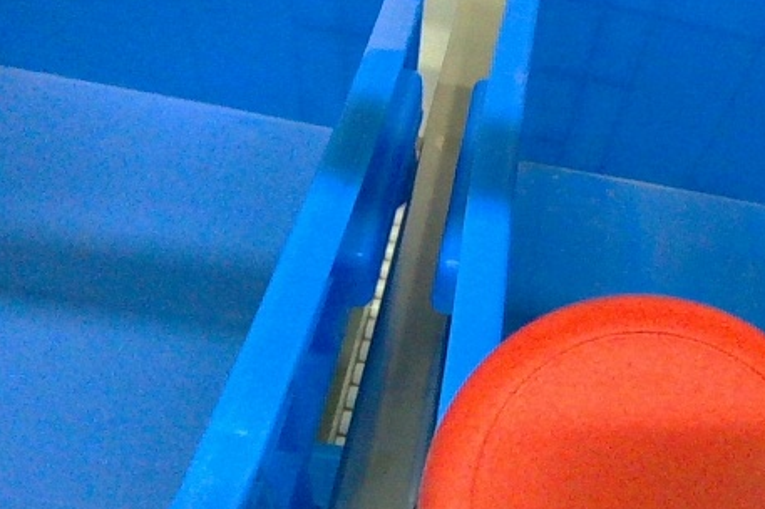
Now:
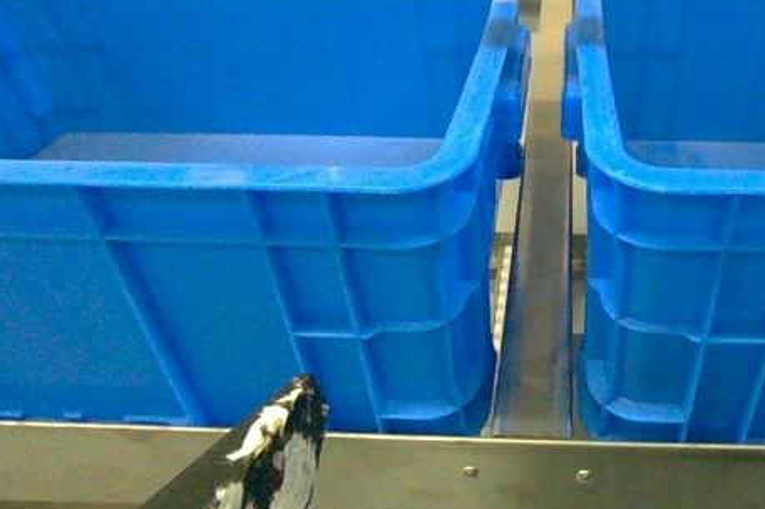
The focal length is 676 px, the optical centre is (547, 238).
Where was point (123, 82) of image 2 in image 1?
out of view
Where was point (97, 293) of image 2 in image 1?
out of view
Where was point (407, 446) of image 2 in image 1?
out of view
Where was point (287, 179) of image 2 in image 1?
out of view
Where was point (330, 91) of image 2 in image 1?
[161, 42]
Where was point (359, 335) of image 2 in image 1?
out of view
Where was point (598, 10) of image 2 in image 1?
[520, 93]
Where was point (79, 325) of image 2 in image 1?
out of view
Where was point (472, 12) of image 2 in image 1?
out of view
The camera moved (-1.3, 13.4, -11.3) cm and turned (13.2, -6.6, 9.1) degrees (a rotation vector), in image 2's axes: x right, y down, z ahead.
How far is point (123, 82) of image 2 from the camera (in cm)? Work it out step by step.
Match in image 1: out of view, so can't triangulate
Estimated depth ≈ 55.0 cm
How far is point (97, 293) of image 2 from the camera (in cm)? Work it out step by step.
Match in image 1: out of view, so can't triangulate
Estimated depth ≈ 27.0 cm
